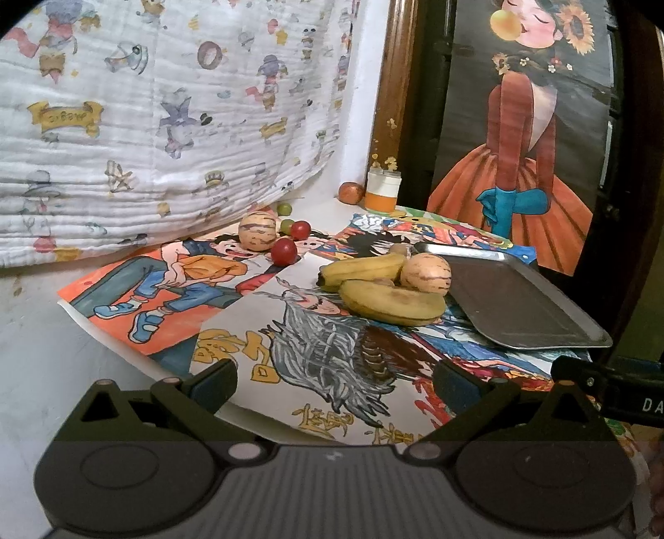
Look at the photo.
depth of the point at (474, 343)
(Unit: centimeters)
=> 24.9 cm
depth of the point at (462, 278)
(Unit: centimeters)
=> 39.8 cm
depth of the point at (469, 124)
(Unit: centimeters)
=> 82.2 cm
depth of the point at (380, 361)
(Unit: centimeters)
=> 20.0 cm
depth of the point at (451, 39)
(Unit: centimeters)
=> 72.0 cm
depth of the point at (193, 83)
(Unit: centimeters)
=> 24.1 cm
